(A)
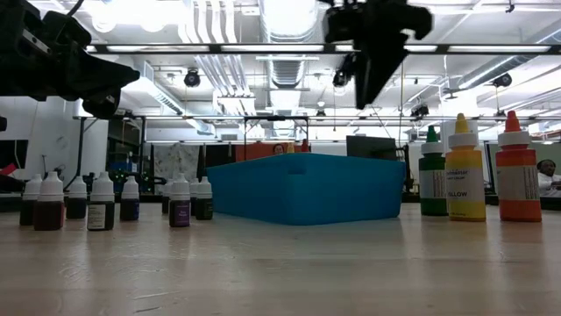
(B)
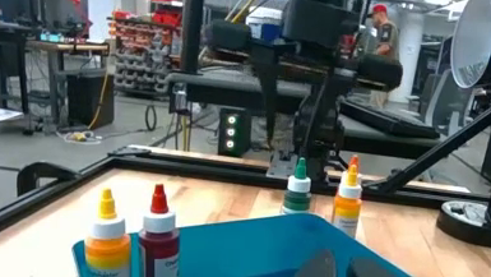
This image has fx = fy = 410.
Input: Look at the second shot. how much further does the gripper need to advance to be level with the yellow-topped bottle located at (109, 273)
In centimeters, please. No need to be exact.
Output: About 21 cm.
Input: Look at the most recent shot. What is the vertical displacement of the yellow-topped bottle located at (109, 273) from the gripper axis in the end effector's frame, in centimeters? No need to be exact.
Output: 12 cm down.
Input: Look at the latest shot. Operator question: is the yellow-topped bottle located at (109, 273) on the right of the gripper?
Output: No.
